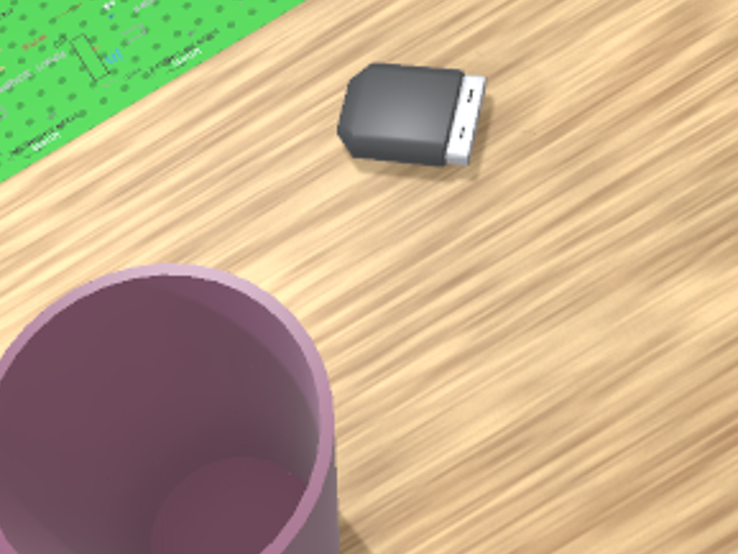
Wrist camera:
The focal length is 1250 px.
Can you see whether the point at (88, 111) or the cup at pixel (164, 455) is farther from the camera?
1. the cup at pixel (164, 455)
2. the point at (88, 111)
2

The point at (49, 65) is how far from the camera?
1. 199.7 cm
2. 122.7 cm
2

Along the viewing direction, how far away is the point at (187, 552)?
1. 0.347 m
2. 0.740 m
1

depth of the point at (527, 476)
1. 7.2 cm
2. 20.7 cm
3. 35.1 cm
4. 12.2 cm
3

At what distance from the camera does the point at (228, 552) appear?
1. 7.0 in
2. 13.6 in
2

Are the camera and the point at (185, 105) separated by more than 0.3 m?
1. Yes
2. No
1

